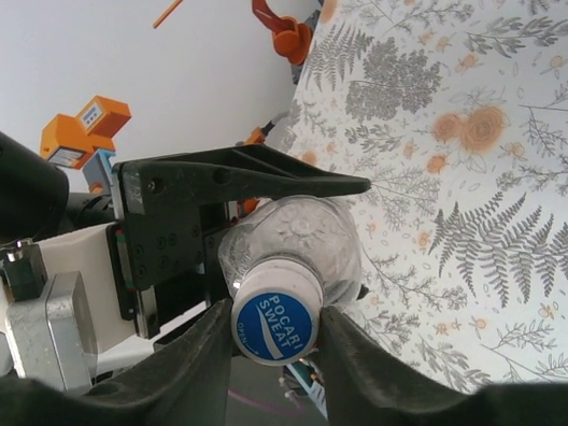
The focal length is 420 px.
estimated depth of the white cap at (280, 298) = 0.134 m
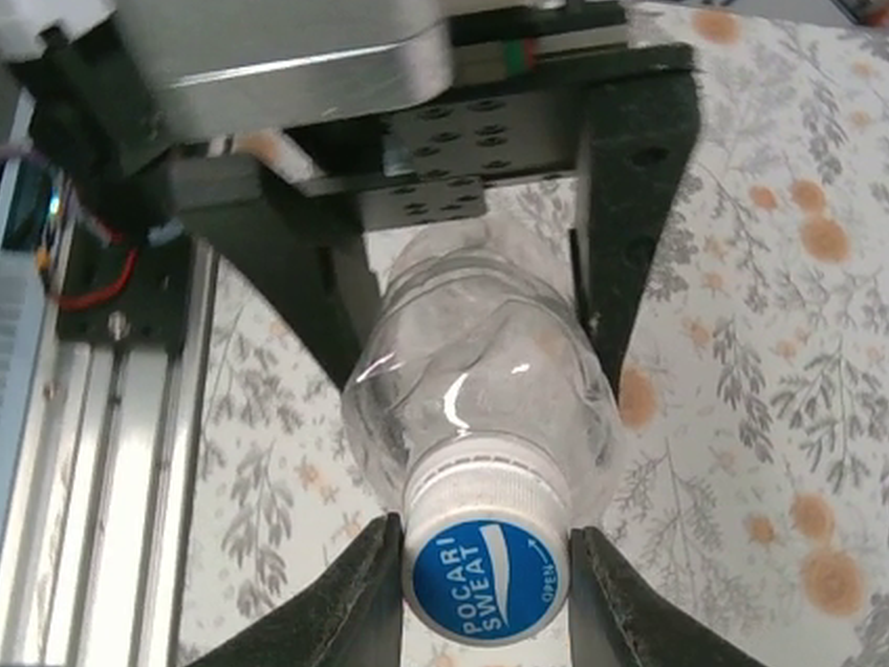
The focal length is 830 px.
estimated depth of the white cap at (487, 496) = 0.137 m
